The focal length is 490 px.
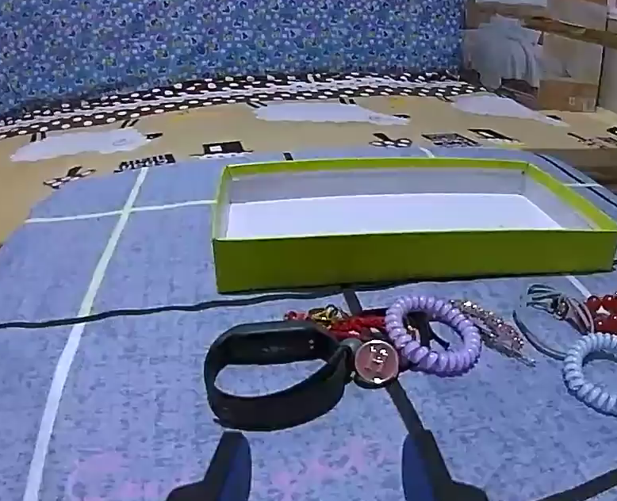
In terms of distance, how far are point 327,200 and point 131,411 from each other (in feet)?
0.838

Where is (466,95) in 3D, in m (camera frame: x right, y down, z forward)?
(0.465, -0.476, 1.364)

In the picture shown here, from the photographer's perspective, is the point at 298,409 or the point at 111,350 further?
the point at 111,350

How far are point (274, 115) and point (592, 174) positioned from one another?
2.212 feet

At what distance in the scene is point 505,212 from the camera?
392 mm

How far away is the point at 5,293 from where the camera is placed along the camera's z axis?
286mm

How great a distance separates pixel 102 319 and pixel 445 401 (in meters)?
0.189

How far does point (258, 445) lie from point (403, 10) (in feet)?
5.232

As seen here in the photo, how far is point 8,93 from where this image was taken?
4.057 ft

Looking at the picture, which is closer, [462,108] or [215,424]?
[215,424]

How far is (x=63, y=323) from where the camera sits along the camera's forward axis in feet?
0.837

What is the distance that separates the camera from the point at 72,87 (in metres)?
1.300

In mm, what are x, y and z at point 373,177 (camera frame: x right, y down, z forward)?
(56, -63, 417)

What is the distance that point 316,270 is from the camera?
11.12 inches

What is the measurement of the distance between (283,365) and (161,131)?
865 mm

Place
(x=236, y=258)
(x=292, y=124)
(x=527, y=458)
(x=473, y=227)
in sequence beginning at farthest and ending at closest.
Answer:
1. (x=292, y=124)
2. (x=473, y=227)
3. (x=236, y=258)
4. (x=527, y=458)

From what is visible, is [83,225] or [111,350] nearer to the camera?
[111,350]

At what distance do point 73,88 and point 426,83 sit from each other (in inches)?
43.33

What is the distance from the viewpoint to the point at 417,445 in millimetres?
104

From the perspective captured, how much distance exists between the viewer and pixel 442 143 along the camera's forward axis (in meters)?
0.863

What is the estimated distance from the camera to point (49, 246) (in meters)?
0.348

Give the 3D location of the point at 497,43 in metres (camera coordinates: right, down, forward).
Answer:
(0.582, -0.674, 1.367)

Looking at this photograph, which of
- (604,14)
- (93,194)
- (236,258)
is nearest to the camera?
(236,258)
